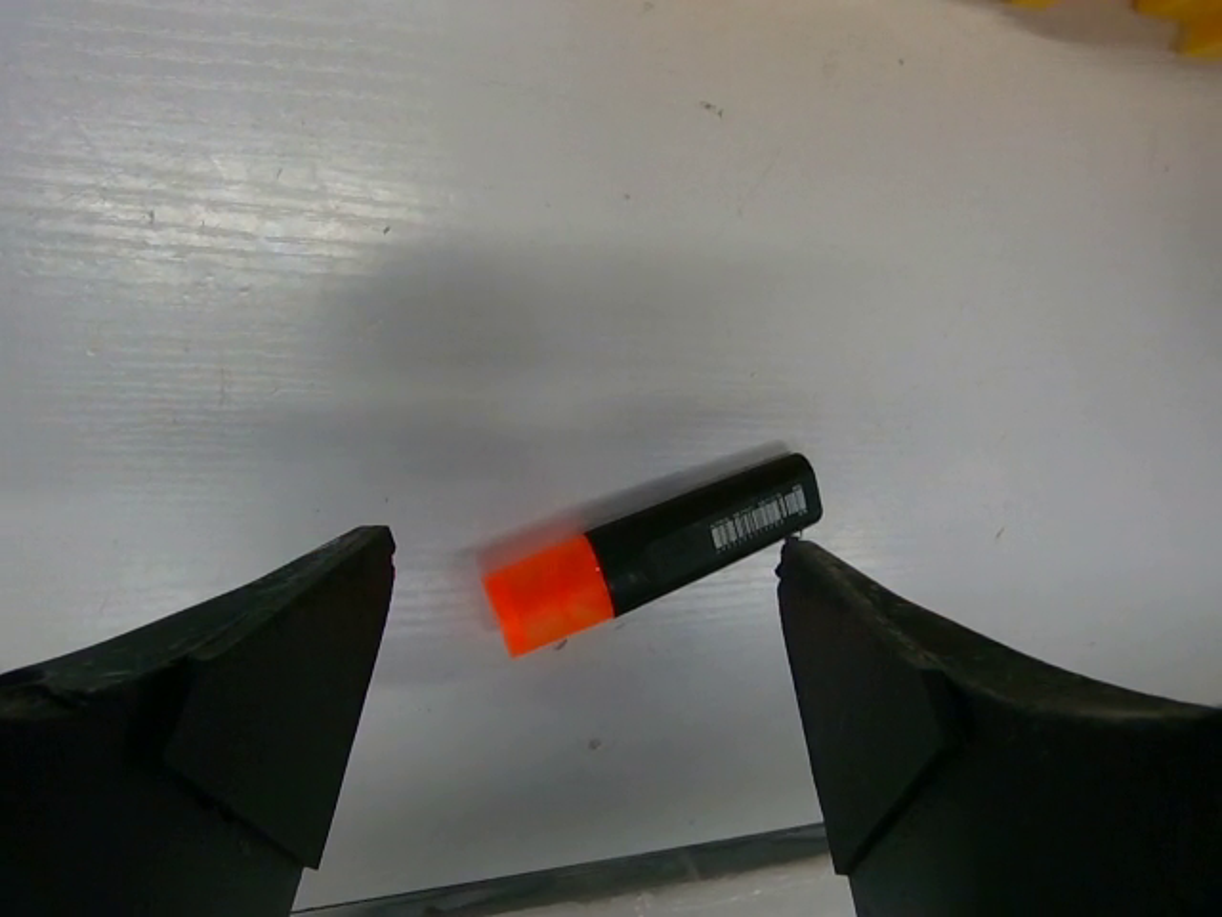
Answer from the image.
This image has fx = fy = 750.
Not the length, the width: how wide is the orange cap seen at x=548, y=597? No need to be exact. 3 cm
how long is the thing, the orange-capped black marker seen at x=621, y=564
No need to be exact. 10 cm
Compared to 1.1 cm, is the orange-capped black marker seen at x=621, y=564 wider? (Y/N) Y
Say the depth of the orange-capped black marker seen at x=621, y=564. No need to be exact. 21 cm
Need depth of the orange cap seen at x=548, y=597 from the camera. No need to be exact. 21 cm
